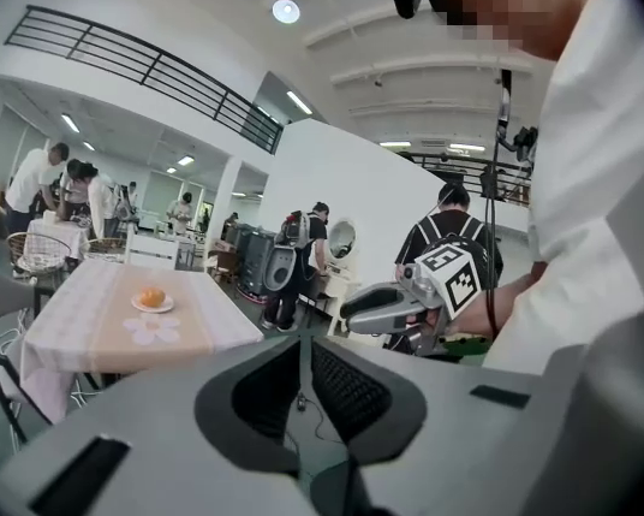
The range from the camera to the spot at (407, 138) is 5.71 metres.
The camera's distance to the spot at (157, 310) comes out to 0.46 metres.
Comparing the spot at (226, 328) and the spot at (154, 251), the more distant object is the spot at (154, 251).
